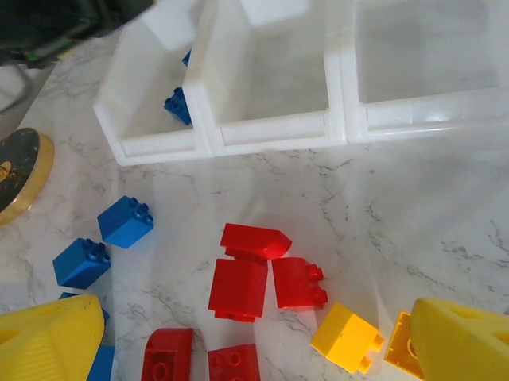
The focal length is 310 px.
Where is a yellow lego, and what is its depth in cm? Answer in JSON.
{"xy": [346, 337], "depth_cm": 19.0}
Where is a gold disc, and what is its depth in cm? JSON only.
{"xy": [17, 167], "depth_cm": 44.3}
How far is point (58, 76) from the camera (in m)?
0.545
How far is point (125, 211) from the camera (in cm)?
30.4
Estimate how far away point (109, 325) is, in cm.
29.8
